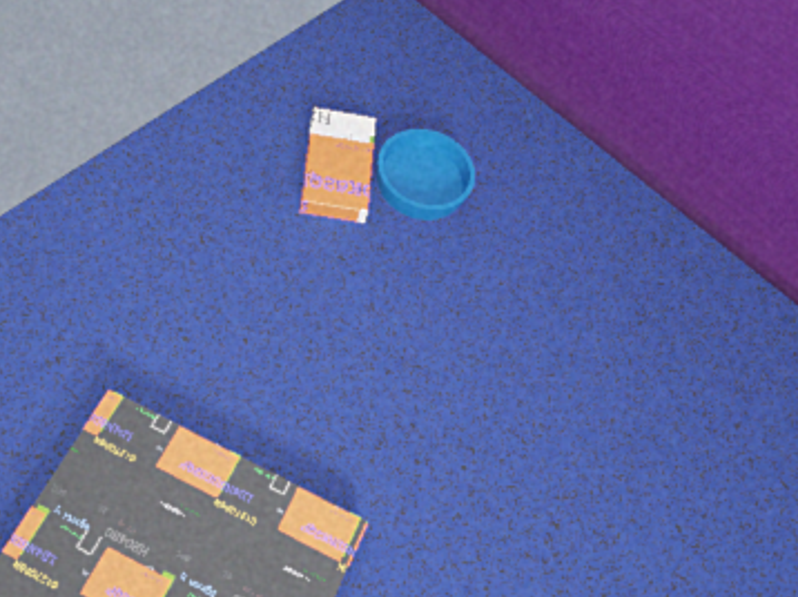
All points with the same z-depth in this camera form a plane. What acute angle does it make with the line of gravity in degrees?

59 deg

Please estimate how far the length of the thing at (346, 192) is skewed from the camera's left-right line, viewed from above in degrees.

87 deg

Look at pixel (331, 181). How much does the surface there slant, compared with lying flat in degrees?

0 deg

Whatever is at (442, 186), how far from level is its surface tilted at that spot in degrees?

0 deg

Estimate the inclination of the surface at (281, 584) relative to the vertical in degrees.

90 deg

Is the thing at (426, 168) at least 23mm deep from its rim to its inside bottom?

no

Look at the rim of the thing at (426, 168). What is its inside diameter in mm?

62mm

